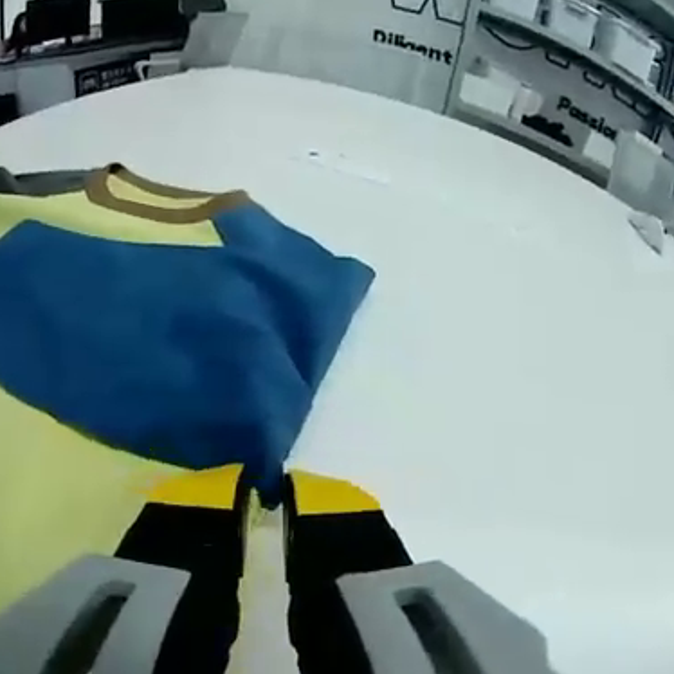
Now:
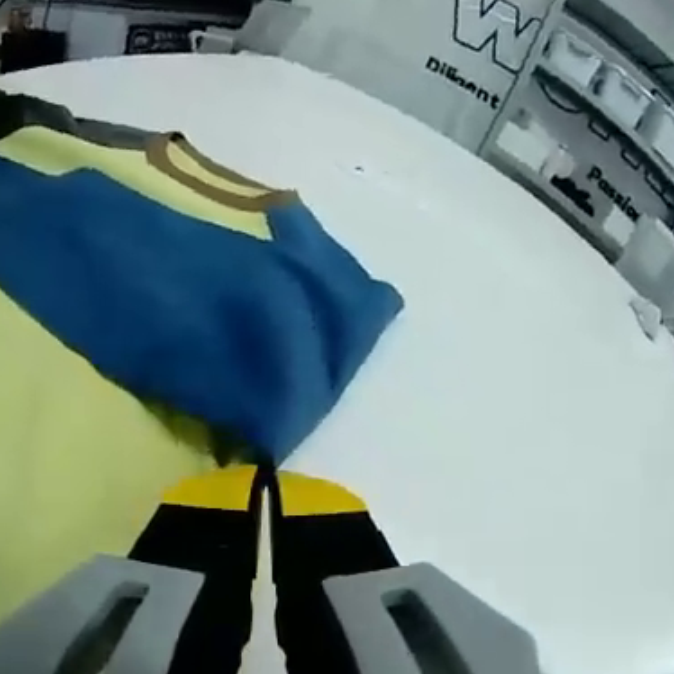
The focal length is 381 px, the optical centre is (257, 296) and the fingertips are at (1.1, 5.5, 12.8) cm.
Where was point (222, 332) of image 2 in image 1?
[182, 352]
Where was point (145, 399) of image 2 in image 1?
[116, 444]
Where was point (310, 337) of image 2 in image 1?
[276, 334]
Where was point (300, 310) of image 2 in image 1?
[261, 309]
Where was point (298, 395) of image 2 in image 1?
[272, 397]
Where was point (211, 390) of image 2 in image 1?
[180, 415]
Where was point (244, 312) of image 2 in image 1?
[202, 326]
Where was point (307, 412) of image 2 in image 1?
[286, 412]
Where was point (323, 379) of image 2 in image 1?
[296, 373]
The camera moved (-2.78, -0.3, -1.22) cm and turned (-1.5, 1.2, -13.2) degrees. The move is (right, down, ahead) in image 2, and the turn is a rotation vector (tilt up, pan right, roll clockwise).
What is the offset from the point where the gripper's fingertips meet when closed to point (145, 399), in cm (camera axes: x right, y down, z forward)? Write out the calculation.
In image 1: (116, 444)
Lens distortion: too large to triangulate
Depth by eye ≈ 14.6 cm
Right of the camera ≈ -4.6 cm
Down from the camera ≈ 4.2 cm
From the fingertips = (right, down, depth) - fingertips = (-4.6, 4.2, 14.6) - (1.1, 5.5, 12.8) = (-5.7, -1.3, 1.8) cm
Between the fingers? no
